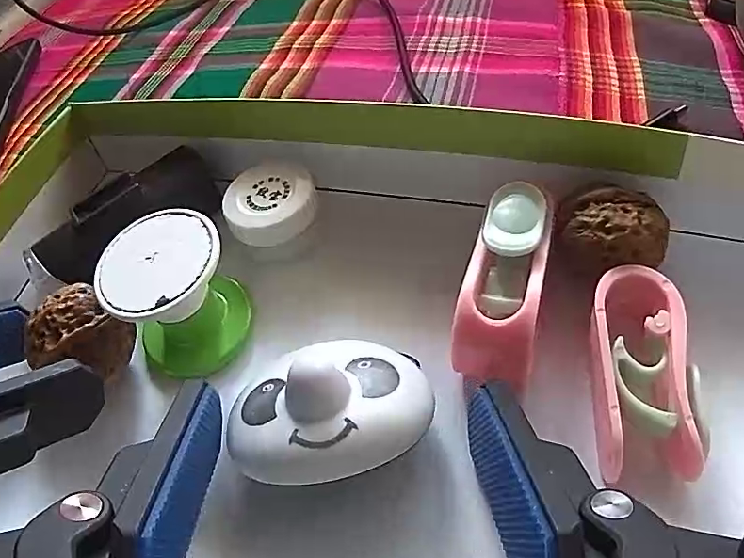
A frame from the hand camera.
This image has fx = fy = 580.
Prompt: If the gripper ignored the item closer to the image's top edge, which of the white panda toy or the brown walnut would it pick?
Response: the white panda toy

Prompt: If the brown walnut were pushed sideways until it fit snugly against the white round jar, which way would it travel in the photo, right or left?
Response: right

Prompt: From the camera's view, which side of the brown walnut should I push, left or right, to slide it toward the white round jar?
Response: left

Prompt: Which is horizontally closer to the image's right edge, the green-and-white spool or the white panda toy?
Response: the white panda toy

Prompt: Counting objects from the left edge of the photo, would the green-and-white spool be counted before the white panda toy?
Response: yes

Prompt: Rotating the picture 90 degrees counterclockwise, which would sit farther right, the green-and-white spool or the white panda toy?
Response: the white panda toy

